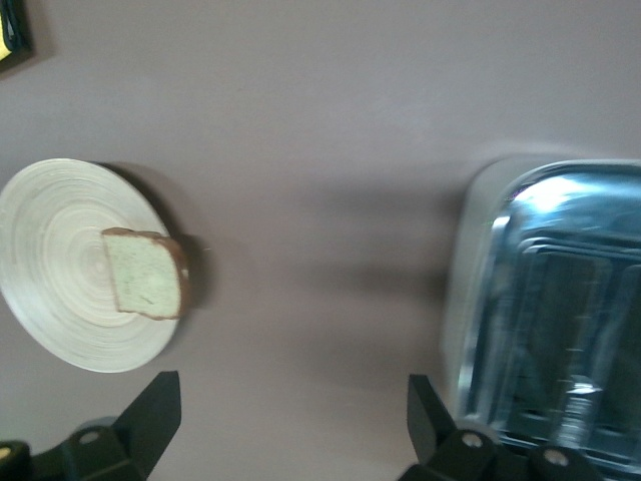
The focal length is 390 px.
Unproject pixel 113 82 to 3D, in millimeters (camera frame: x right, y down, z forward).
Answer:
(-269, -205, 494)

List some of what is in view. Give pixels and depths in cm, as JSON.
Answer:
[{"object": "toaster", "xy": [561, 321], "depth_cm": 25.3}]

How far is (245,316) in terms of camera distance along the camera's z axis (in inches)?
20.51

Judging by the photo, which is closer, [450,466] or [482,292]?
[450,466]

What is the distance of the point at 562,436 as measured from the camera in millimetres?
269

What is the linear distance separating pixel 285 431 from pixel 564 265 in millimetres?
444

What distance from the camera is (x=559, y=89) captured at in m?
0.375

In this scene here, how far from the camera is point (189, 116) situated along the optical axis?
479 mm

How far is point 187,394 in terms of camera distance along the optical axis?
0.575m

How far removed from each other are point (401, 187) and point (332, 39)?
0.582 feet

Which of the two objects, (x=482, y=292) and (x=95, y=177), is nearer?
(x=482, y=292)

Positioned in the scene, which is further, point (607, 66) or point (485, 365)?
point (607, 66)

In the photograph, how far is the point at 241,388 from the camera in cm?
54.8

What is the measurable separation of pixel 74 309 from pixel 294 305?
34.3cm

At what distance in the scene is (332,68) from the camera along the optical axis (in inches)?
16.71

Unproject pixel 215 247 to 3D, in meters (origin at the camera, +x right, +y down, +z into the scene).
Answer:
(-0.141, 0.006, 0.510)

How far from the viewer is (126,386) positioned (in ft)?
1.978

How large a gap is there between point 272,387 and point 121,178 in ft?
1.101
